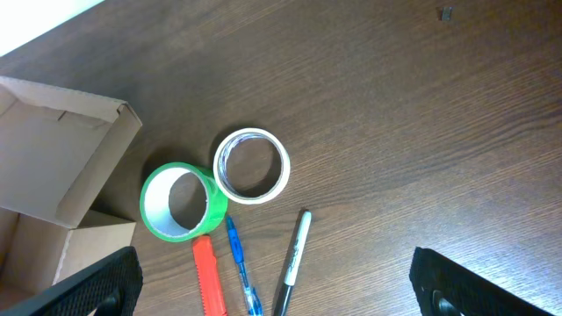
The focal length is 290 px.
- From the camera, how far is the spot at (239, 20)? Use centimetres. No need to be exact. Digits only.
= 39
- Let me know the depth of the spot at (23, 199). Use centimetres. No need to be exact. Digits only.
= 30
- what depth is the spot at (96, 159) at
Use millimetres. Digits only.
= 302
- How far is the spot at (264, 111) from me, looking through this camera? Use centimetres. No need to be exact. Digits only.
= 37
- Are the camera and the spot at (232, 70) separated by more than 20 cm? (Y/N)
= Y
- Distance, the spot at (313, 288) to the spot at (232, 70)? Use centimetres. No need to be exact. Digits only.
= 29
